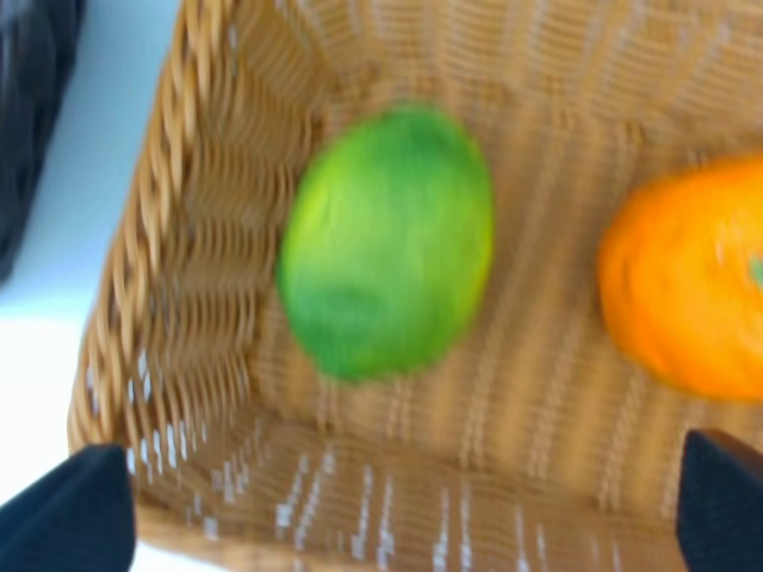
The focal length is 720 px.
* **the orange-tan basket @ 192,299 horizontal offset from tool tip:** left 5.8 cm
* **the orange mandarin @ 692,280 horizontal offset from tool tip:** right 7.8 cm
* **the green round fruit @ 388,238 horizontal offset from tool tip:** left 0.2 cm
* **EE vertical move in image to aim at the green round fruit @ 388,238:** up
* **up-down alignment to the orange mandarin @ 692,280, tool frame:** up 0.3 cm
